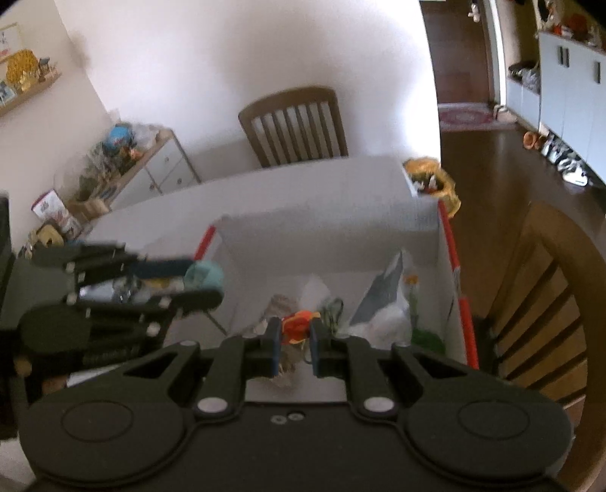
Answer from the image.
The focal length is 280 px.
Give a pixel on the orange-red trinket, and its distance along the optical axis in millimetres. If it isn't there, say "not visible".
297,327, 129mm
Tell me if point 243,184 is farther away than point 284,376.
Yes
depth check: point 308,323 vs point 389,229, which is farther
Point 389,229
